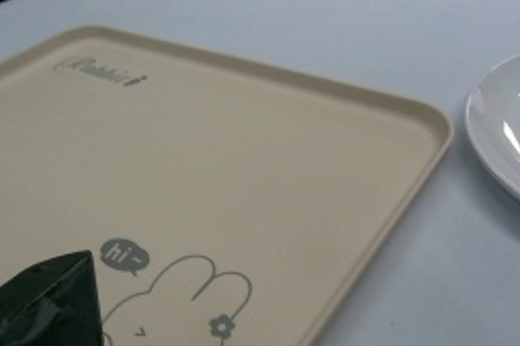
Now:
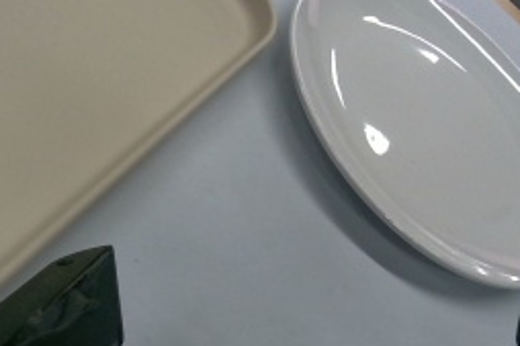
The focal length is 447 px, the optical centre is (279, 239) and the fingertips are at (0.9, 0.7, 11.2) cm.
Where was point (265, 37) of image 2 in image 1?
[446, 141]
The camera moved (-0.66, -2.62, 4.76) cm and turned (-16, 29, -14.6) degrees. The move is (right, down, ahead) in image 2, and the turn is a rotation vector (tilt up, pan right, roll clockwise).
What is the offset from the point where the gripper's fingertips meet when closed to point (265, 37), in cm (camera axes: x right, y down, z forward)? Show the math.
Same point in image 1: (446, 141)
Lens distortion: small, but the shift is too small to rely on once the turn is undone
Estimated depth ≈ 20.2 cm
Right of the camera = (x − centre x) × depth / focal length = (265 − 279) × 20.2 / 447 = -0.6 cm
Down from the camera = (y − centre y) × depth / focal length = (37 − 239) × 20.2 / 447 = -9.1 cm
From the fingertips = (right, down, depth) − fingertips = (-0.6, -9.1, 20.2) − (0.9, 0.7, 11.2) = (-1.5, -9.8, 9.0) cm
Between the fingers? no
